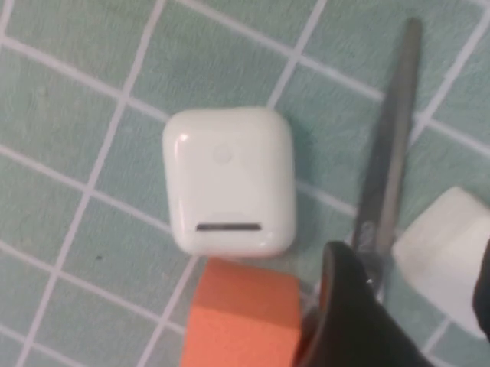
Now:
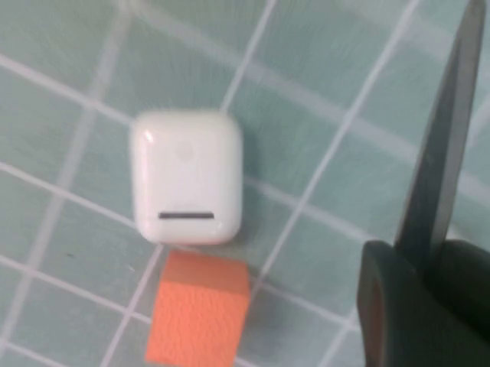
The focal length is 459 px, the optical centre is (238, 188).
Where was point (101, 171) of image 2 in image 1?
[132, 168]
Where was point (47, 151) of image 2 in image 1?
[71, 143]
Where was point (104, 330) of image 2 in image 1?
[135, 338]
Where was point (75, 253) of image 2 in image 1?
[104, 256]
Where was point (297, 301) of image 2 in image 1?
hidden
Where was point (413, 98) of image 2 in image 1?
out of view
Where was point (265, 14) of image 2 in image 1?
out of view
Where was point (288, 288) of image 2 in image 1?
hidden
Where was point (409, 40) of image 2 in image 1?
out of view
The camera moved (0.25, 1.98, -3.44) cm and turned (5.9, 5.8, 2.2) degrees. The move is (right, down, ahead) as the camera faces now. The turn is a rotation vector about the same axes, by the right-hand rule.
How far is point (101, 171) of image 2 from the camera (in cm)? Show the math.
Match in image 1: (132, 168)
Lens distortion: small
With the camera's turn undone = (132, 168) rotated by (-5.9, -5.8, -2.2) degrees = (82, 221)
Disparity in y = 221 - 171 = 50 px
Pixels from centre = 221 - 188 = 33 px
Depth = (focal length × move down - pixels from centre × move ahead) / disparity = (459 × 1.98 - 33 × (-3.44)) / 50 = (908.82 - (-113.52)) / 50 = 1022.34 / 50 = 20.4 cm
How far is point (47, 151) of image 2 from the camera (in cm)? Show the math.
Match in image 1: (71, 143)
Lens distortion: small
With the camera's turn undone = (71, 143) rotated by (-5.9, -5.8, -2.2) degrees = (16, 197)
Disparity in y = 197 - 151 = 46 px
Pixels from centre = 197 - 188 = 9 px
Depth = (focal length × move down - pixels from centre × move ahead) / disparity = (459 × 1.98 - 9 × (-3.44)) / 46 = (908.82 - (-30.96)) / 46 = 939.78 / 46 = 20.4 cm
